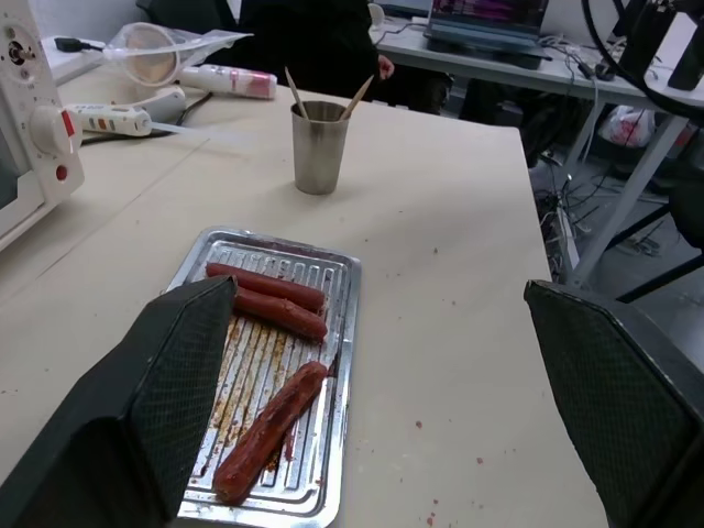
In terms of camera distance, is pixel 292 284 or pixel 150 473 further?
pixel 292 284

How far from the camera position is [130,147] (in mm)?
507

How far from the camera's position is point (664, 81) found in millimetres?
1169

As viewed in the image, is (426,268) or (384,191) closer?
(426,268)

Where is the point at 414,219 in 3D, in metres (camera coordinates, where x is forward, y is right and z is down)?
(0.447, 0.065, -0.049)

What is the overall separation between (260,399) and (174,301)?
0.643ft

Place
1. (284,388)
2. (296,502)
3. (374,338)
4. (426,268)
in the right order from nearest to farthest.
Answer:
(296,502), (284,388), (374,338), (426,268)

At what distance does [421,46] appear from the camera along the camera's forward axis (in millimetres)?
1186

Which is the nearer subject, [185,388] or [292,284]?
[185,388]

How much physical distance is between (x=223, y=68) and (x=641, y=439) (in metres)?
0.689

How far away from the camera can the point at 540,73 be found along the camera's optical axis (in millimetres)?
1116

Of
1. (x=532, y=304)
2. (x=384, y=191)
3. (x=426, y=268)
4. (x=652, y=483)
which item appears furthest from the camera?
(x=384, y=191)

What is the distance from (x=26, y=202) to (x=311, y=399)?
0.258 meters

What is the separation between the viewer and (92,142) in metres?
0.506

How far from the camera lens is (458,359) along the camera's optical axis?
30.2cm

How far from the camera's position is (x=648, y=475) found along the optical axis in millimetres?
63

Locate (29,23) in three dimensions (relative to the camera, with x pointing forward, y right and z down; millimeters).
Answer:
(296, -222, -169)

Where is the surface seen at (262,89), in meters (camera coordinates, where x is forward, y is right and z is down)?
(0.658, -0.134, -0.272)

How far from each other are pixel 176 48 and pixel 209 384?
1.887 ft

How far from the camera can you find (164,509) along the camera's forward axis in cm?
6.7

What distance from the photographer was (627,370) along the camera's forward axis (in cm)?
6.8

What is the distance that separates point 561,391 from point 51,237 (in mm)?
409

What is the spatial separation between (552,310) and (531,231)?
0.399m
